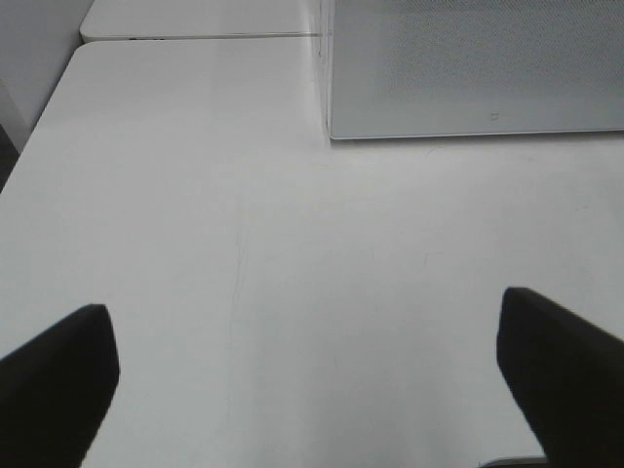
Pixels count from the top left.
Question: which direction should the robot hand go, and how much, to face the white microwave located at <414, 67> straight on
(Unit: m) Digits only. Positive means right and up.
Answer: (0.103, 0.039)

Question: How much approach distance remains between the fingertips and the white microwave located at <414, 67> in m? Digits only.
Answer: 0.367

